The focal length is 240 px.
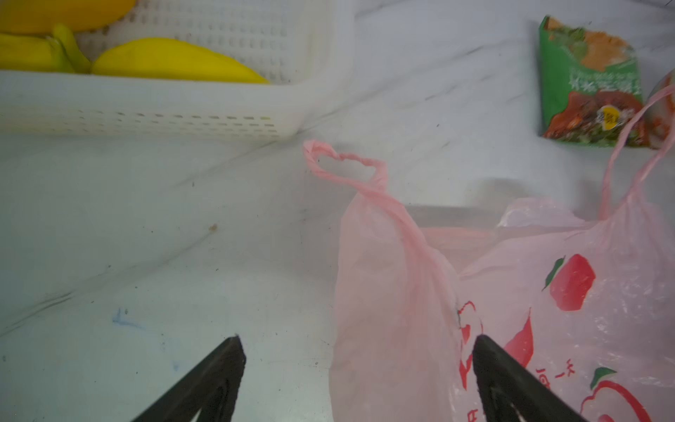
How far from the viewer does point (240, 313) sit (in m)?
0.180

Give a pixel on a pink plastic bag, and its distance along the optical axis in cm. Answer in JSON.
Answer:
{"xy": [548, 292], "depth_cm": 22.6}

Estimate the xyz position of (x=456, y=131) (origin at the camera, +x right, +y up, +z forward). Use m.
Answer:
(0.111, 0.078, 0.246)

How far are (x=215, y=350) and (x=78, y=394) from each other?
0.168 m

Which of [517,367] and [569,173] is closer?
[517,367]

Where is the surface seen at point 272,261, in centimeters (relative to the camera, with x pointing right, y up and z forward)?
(-6.1, -3.7, 19.1)

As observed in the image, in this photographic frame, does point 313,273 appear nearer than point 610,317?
Yes

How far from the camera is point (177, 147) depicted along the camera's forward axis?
0.194m

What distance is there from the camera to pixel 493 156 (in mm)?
248

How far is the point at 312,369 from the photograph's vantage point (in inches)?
7.16

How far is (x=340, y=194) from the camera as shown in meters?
0.211

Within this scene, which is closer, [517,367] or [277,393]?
[517,367]

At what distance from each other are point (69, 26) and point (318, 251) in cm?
25.3

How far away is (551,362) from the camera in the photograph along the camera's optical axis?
8.38 inches

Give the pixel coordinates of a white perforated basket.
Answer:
[146,110]

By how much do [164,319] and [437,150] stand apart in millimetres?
266

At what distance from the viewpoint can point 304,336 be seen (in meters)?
0.185

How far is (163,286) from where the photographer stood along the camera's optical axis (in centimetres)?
17.4

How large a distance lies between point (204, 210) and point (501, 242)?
0.868 feet
